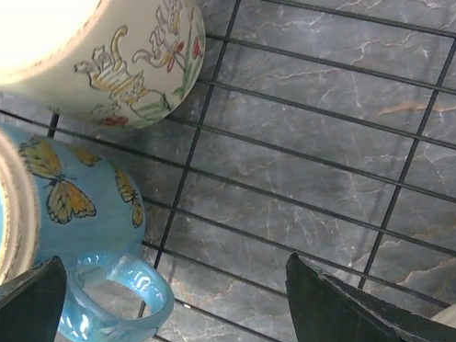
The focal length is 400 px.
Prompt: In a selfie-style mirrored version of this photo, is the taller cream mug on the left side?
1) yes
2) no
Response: 2)

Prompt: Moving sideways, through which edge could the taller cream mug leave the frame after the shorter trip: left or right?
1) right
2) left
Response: 2)

